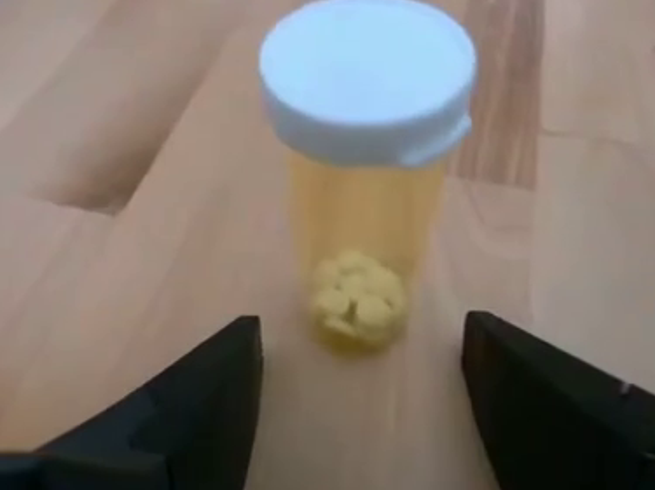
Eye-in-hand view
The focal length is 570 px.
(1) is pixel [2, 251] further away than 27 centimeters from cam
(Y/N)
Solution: N
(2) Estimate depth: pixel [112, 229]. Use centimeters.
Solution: roughly 12.1 centimeters
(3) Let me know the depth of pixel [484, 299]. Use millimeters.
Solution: roughly 110 millimeters
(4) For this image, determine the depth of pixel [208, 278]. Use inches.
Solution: roughly 4.5 inches
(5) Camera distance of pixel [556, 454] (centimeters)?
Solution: roughly 7.5 centimeters
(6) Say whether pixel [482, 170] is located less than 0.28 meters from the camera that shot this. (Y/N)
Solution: Y
